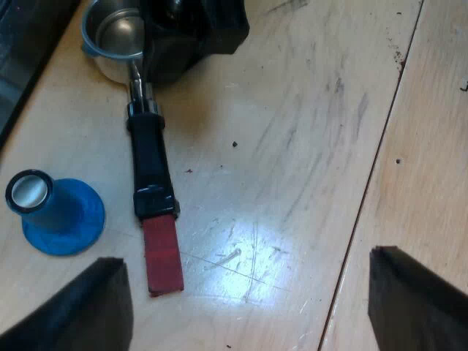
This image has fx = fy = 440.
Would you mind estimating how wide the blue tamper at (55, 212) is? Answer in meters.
around 0.049 meters
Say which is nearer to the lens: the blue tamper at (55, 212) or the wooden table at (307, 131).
the blue tamper
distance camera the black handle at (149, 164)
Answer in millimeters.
around 287 millimeters
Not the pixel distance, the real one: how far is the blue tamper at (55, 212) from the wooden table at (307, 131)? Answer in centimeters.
around 18.3 centimeters
